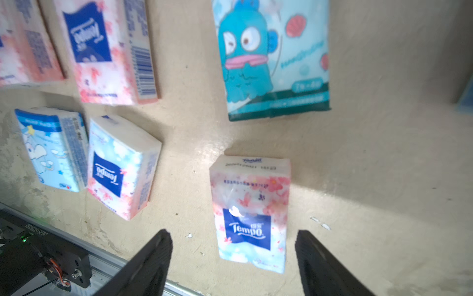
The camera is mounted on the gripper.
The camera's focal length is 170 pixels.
Query: Turn this photo upside down. Is the gripper then to the right or left of the pink packet at (x=104, y=26)?
Result: left
Query: If you cut the photo in half but wanted to keep the pink packet at (x=104, y=26), which half would you throw away, left or right?
Result: right
